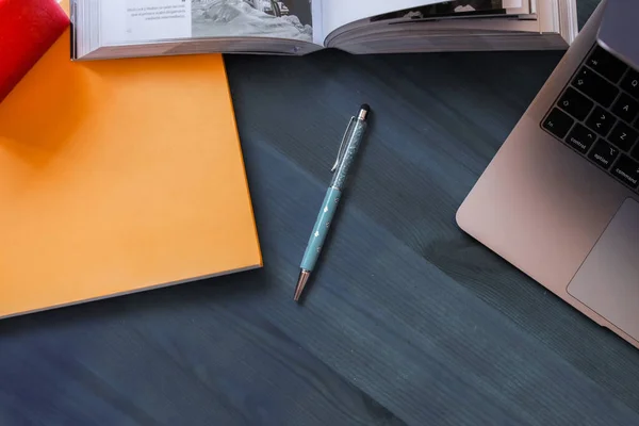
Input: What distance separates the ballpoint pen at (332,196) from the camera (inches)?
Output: 26.5 inches
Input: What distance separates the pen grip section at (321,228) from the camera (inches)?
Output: 26.4 inches
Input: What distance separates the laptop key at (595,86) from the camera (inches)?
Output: 25.0 inches
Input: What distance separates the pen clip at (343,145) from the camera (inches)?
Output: 26.8 inches
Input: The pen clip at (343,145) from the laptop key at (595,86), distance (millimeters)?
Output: 170 millimeters
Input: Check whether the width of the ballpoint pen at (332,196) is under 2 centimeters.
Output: yes
